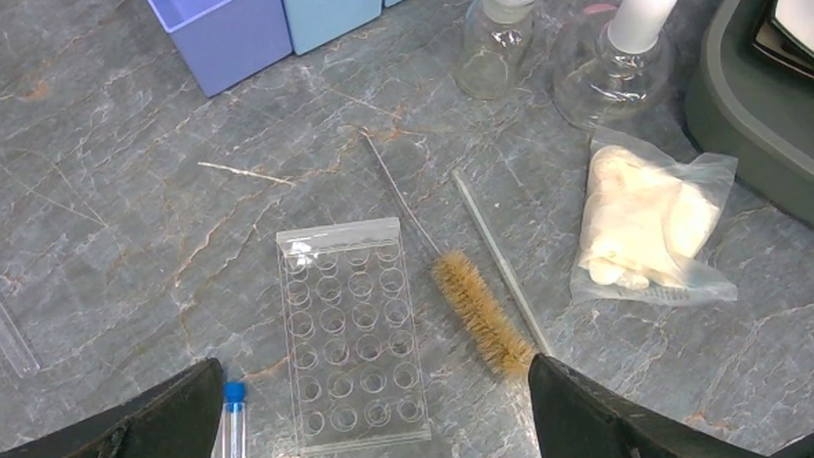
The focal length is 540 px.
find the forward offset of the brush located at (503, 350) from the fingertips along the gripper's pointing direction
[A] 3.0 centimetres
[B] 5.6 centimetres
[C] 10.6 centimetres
[C]
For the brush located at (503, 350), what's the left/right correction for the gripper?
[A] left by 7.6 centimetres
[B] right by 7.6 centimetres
[B]
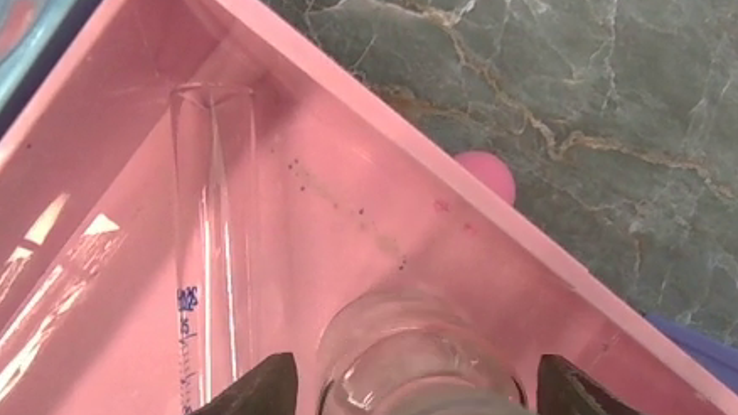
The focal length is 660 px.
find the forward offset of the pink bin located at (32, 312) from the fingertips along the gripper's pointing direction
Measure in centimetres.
2.3 centimetres.
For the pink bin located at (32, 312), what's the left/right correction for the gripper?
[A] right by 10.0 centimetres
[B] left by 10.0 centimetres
[B]
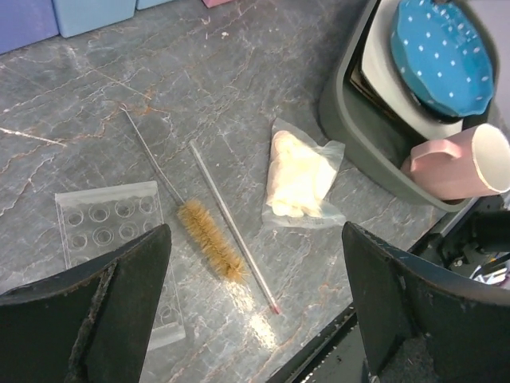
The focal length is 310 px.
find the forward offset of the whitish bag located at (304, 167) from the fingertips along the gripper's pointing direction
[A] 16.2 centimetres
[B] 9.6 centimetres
[A]
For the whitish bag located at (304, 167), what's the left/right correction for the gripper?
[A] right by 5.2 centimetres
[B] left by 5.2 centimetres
[A]
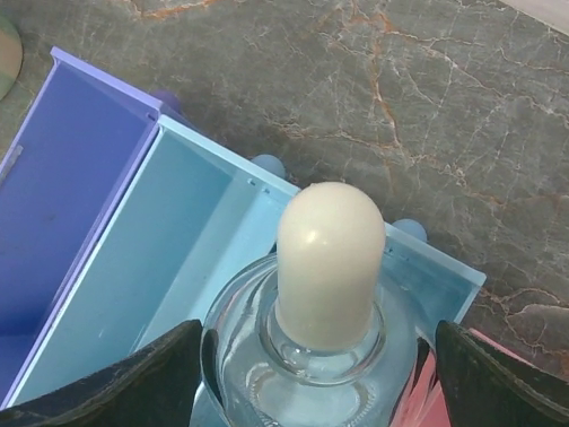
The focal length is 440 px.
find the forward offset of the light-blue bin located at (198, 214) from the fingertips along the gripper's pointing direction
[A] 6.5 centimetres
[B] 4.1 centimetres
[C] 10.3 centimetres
[C]
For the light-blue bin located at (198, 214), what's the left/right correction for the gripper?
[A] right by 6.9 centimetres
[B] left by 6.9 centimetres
[B]
